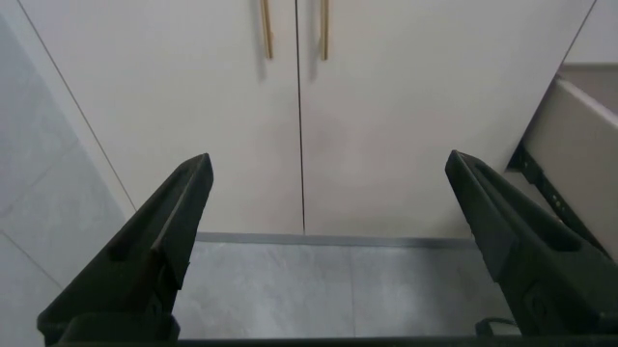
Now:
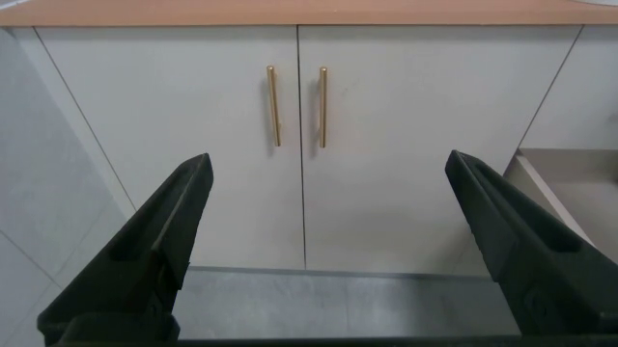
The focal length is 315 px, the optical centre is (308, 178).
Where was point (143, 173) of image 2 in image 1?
[112, 104]
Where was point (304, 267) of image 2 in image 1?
[303, 232]
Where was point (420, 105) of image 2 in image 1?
[444, 2]
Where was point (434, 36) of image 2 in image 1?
out of view
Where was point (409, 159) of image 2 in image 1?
[428, 82]
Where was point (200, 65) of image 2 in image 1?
out of view
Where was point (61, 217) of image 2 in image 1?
[5, 146]
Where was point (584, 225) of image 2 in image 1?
out of view
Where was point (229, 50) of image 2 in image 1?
out of view
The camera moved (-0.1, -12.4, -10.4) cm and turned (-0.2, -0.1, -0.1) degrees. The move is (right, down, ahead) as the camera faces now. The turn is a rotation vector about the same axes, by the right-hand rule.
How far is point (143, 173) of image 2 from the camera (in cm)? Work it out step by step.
In image 1: (112, 104)
Lens distortion: small
Corrected for the turn = (112, 104) rotated by (0.2, 0.1, 0.1) degrees = (113, 103)
Disparity in y = 103 - 173 = -70 px
Pixels from centre = 103 - 178 = -75 px
Depth = (focal length * move down - pixels from centre * move ahead) / disparity = (315 * (-12.4) - (-75) * (-10.4)) / (-70) = (-3906 - 780) / (-70) = -4686 / (-70) = 66.9 cm
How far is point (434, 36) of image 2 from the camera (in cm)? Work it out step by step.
In image 1: out of view, so can't triangulate
Depth by eye ≈ 45.8 cm
